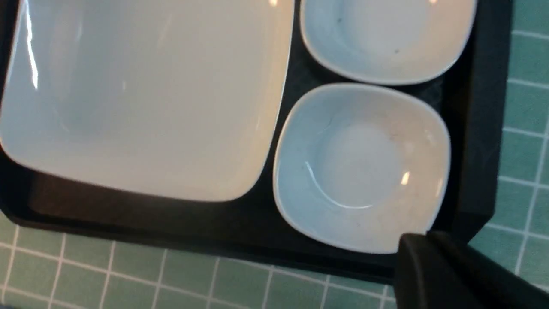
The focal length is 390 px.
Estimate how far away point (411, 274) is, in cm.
9.7
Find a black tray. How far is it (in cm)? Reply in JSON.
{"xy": [237, 228], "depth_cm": 33.6}
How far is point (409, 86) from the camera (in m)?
0.323
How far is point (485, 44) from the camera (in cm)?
29.6
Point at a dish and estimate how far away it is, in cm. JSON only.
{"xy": [361, 178], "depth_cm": 32.5}
